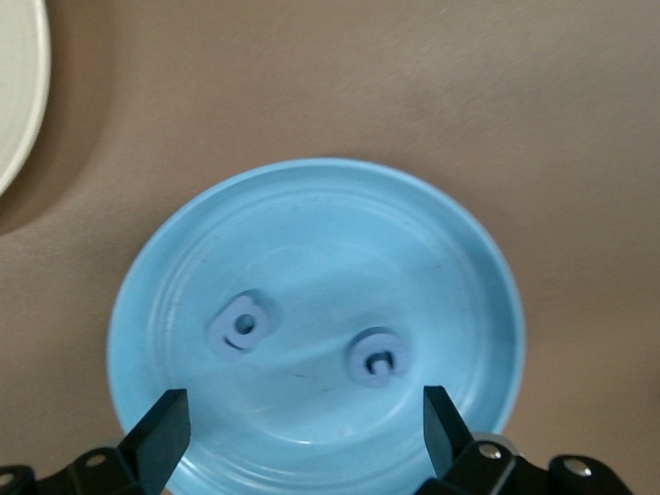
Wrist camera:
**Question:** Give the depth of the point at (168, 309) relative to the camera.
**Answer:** 19.3 cm

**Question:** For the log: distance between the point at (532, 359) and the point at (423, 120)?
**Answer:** 15.1 cm

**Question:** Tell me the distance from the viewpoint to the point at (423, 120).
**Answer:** 19.6 cm

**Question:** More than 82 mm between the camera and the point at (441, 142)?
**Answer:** yes

